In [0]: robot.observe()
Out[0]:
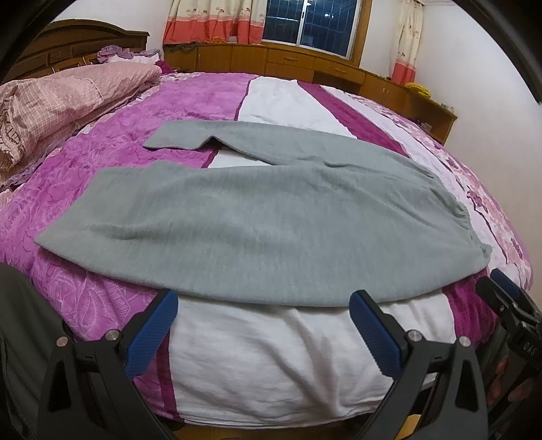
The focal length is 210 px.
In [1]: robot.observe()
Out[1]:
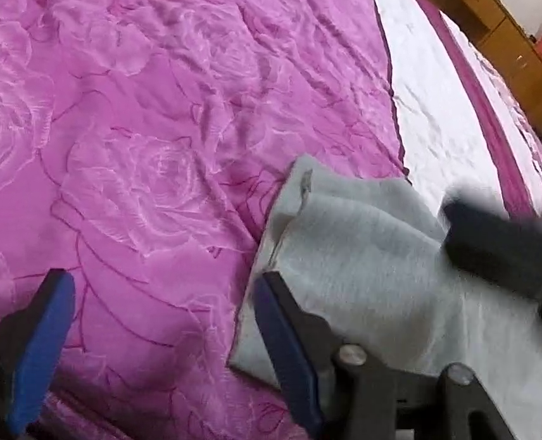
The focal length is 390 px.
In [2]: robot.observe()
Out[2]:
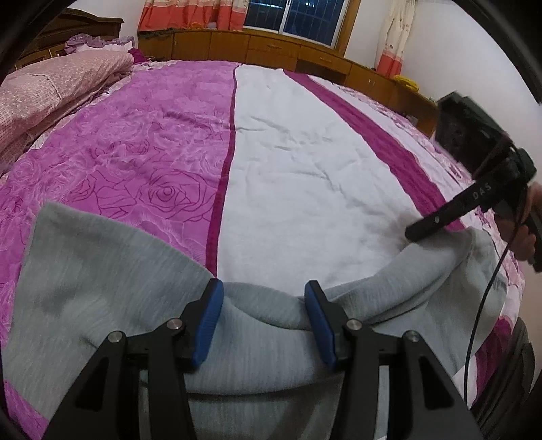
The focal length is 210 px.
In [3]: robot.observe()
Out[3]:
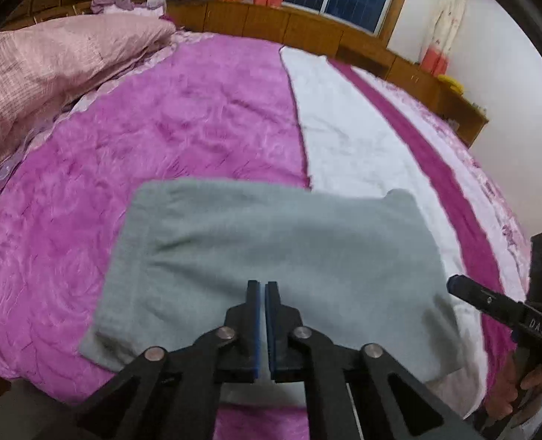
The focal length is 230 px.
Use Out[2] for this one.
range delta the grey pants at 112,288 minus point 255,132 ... -18.9 centimeters
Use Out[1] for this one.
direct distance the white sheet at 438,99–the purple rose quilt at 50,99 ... 56.7 centimeters
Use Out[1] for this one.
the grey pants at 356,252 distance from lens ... 19.0 centimeters
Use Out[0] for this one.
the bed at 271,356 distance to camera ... 11.3 centimeters
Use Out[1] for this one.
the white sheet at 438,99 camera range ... 55.9 centimeters
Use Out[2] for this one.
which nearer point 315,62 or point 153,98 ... point 153,98
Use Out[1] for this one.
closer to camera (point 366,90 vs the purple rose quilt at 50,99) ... the purple rose quilt at 50,99
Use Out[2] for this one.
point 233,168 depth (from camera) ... 22.0 centimeters
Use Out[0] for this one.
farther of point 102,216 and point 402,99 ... point 402,99
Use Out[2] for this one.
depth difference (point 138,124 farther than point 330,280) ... 11.6 centimeters
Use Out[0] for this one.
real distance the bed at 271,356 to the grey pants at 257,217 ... 11.7 centimeters
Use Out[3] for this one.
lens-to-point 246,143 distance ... 29.0 centimeters
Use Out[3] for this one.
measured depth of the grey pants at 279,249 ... 15.0 centimeters
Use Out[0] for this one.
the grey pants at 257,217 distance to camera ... 18.6 centimeters
